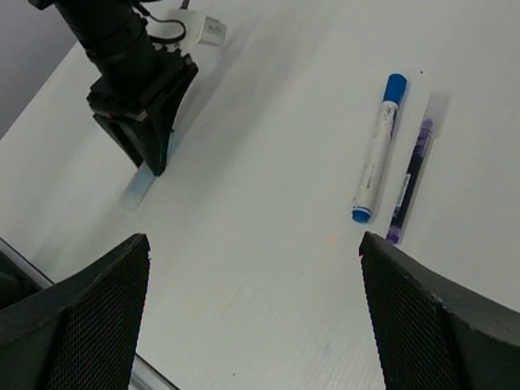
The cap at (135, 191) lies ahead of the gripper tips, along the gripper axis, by 24.6 centimetres.
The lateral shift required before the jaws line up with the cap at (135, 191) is 13.1 centimetres left.
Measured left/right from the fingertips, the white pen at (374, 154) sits 10.0 centimetres right.
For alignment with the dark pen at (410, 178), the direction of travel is right.
